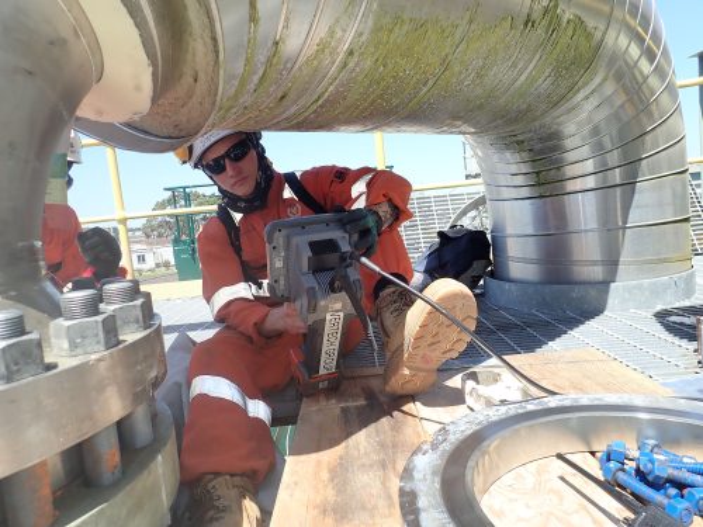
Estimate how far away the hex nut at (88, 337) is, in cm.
60.4
